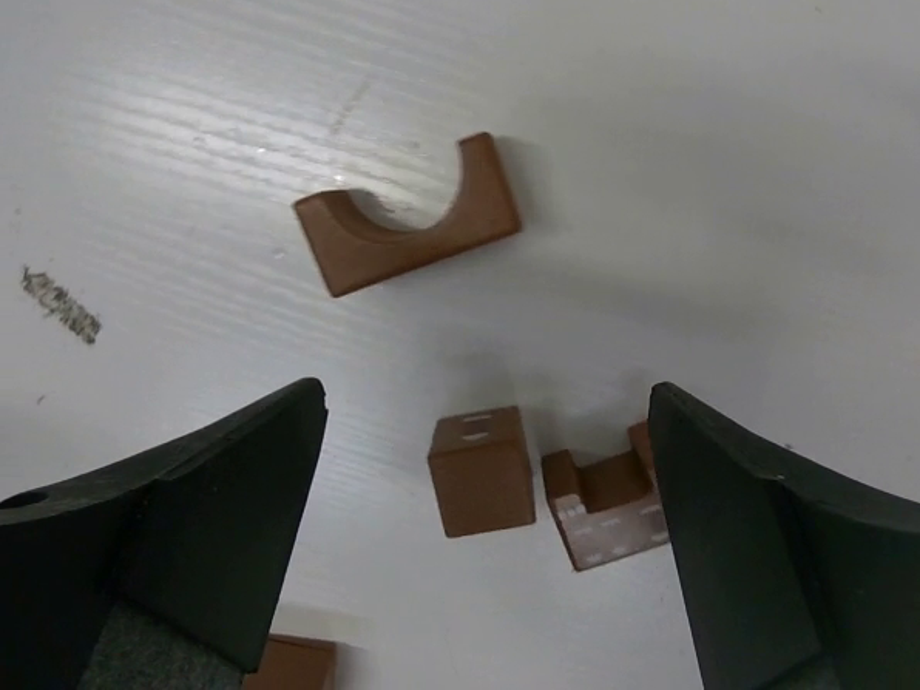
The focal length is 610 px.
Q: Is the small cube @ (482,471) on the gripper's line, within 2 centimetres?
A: no
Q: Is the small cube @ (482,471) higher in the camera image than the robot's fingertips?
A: No.
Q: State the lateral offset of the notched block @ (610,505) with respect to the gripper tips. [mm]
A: 38 millimetres right, roughly.
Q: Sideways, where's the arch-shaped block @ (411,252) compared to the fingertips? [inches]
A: 0.9 inches left, roughly.
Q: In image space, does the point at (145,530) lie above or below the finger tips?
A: In the image, the point at (145,530) is below the finger tips.
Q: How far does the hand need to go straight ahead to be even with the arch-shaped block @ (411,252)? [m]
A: Approximately 0.044 metres.
